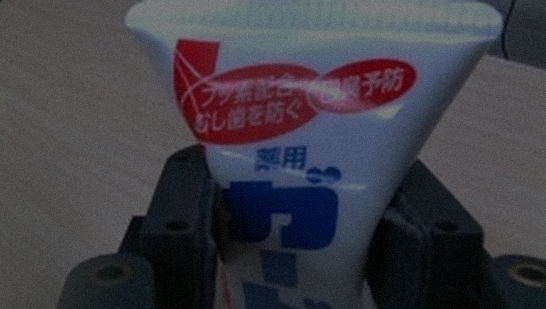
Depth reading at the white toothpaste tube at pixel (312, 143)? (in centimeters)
8.3 centimeters
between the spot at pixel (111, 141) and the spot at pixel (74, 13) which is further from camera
the spot at pixel (74, 13)
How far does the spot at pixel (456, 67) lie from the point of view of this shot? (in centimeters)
7.9 centimeters
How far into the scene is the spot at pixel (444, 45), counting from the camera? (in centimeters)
7.8 centimeters
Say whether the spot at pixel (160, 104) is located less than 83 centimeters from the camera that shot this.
yes
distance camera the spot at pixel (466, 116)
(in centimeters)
33.6 centimeters
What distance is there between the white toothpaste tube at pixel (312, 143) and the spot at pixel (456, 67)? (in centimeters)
2.4 centimeters
